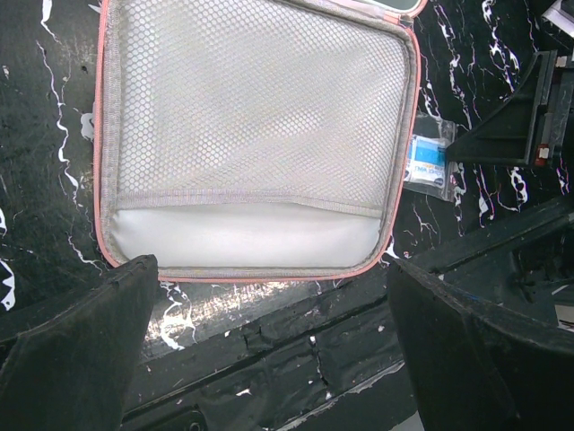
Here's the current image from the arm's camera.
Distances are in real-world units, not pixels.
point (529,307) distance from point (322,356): 30.2 centimeters.
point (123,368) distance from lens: 11.7 centimeters.
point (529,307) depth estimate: 49.0 centimeters.
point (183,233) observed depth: 29.1 centimeters.
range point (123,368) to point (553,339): 11.2 centimeters.
